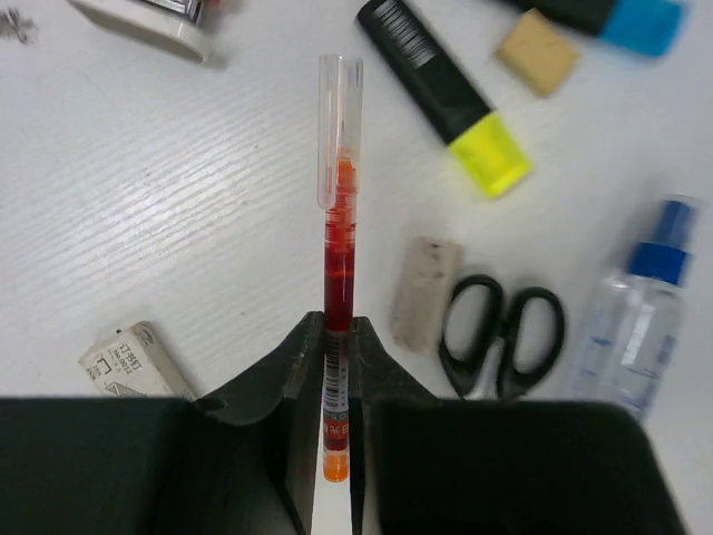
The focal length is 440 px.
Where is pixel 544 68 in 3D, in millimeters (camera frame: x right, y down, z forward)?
(88, -94, 197)

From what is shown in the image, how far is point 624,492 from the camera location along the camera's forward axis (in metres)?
0.030

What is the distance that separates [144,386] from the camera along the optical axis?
20.0cm

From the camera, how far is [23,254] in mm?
207

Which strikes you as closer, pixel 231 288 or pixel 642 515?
pixel 642 515

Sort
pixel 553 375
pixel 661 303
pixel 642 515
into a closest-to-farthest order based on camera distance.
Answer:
1. pixel 642 515
2. pixel 661 303
3. pixel 553 375

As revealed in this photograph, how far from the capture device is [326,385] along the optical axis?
147mm

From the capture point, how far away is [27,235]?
0.676 ft

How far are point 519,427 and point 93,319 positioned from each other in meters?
0.226

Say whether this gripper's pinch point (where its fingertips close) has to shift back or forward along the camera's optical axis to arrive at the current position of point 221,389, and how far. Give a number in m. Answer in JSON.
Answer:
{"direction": "back", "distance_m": 0.064}

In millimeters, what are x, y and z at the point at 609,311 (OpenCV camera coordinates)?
(125, 18, 209)

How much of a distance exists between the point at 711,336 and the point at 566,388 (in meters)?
0.082

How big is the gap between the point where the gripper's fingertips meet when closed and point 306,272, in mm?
68

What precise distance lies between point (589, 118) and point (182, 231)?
0.205 meters

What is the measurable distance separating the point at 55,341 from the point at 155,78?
136 millimetres

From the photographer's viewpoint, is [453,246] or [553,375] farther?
[553,375]

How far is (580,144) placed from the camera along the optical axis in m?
0.212

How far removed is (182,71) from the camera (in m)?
0.202

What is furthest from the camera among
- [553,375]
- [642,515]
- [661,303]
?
[553,375]

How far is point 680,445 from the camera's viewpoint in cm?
22.9

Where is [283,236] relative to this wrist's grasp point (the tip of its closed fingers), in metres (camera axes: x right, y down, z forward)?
(-0.028, -0.035, 0.061)

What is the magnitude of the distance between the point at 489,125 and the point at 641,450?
0.186m

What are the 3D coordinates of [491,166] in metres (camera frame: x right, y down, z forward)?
(0.064, -0.049, 0.198)

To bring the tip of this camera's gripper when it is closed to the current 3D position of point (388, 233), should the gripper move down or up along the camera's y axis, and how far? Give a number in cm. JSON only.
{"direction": "up", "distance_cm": 3.7}

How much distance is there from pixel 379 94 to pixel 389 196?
0.159 feet

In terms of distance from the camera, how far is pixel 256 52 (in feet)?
0.663
